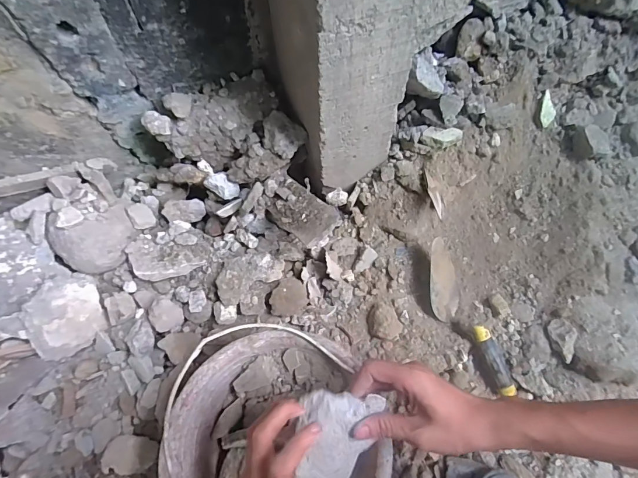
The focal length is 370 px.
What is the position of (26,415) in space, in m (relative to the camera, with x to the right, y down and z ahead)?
(-0.405, 0.246, 0.561)

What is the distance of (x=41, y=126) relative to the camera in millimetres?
532

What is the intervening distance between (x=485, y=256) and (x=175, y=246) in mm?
513

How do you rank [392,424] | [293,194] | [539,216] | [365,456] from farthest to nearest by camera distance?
[539,216] > [293,194] > [365,456] > [392,424]

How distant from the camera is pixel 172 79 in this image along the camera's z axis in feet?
1.745

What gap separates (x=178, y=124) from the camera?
54.4cm

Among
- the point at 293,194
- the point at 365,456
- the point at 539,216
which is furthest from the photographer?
the point at 539,216

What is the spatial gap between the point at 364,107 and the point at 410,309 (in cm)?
31.7

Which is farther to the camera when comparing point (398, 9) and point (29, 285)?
point (29, 285)

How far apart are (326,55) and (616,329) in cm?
59.2

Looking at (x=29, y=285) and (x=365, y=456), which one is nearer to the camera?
(x=365, y=456)

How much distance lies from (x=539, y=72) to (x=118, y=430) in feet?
2.678

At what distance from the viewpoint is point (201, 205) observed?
24.68 inches

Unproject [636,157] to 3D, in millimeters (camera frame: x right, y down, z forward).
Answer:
(534, -136, 585)

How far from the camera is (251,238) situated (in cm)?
59.2

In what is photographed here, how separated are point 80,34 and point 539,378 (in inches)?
30.04

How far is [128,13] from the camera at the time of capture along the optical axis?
44.4 cm

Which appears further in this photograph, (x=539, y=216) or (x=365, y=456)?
(x=539, y=216)

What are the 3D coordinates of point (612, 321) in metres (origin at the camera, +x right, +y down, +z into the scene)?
(0.469, 0.133, 0.561)

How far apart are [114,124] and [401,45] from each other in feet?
1.376

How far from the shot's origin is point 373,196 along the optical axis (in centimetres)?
63.2

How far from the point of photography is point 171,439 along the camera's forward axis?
16.55 inches

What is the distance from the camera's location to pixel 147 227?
0.621 metres
